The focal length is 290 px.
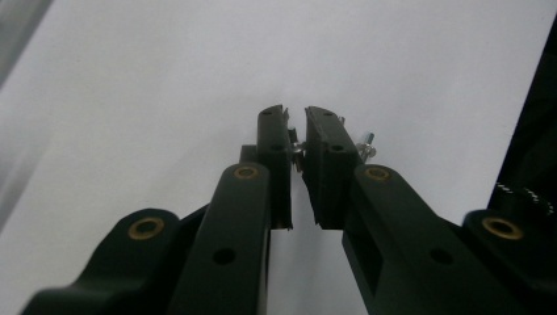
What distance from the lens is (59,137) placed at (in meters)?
0.108

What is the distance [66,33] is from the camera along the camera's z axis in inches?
4.35

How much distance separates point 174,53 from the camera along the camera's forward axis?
117mm

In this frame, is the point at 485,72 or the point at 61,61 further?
the point at 485,72

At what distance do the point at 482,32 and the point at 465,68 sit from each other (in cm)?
2.3

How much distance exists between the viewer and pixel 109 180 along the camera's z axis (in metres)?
0.110

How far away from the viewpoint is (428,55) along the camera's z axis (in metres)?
0.137

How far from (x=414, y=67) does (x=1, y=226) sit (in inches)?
7.16

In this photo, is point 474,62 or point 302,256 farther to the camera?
point 474,62

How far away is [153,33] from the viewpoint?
0.116 m

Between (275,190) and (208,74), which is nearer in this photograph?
(275,190)

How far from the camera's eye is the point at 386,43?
0.437 feet

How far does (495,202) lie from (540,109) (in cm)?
5.6

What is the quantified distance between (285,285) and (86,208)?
85mm

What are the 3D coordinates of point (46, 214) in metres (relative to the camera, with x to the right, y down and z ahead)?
(-0.087, 0.021, 0.106)

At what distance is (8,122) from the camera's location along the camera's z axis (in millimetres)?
106

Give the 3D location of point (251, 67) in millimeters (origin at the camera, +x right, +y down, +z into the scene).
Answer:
(-12, -39, 122)
